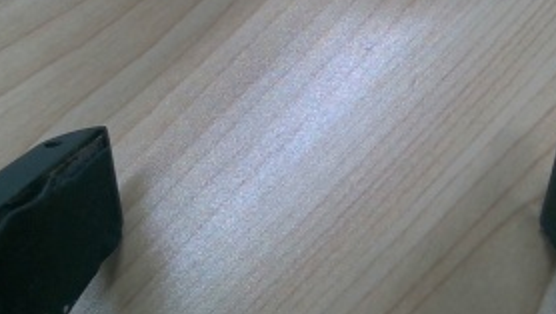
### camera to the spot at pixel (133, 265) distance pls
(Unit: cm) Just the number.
9.6

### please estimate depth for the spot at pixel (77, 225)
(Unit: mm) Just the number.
75

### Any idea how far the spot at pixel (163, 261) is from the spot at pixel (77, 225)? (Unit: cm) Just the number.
2.6

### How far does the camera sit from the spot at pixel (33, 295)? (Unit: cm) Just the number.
6.6

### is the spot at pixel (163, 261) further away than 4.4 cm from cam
yes

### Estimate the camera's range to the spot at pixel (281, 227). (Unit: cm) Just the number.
9.8

